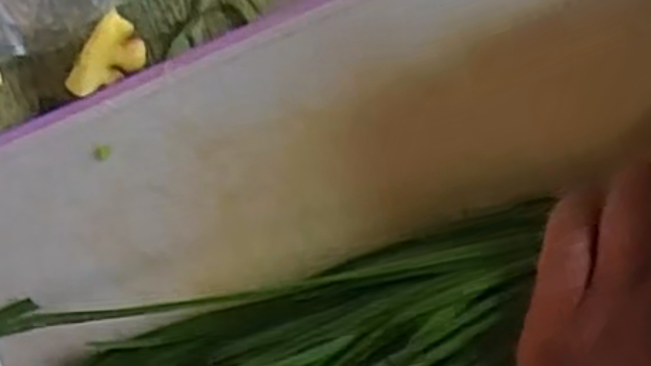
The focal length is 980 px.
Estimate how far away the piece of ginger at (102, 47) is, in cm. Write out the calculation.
Opposite edges: (65, 86), (141, 38)
Physical span ≈ 3.5 cm
Span in the image = √((141 − 65)² + (86 − 38)²) = 90 px
Depth = focal length × physical span / span in the image = 980 × 3.5 / 90 = 38.1 cm
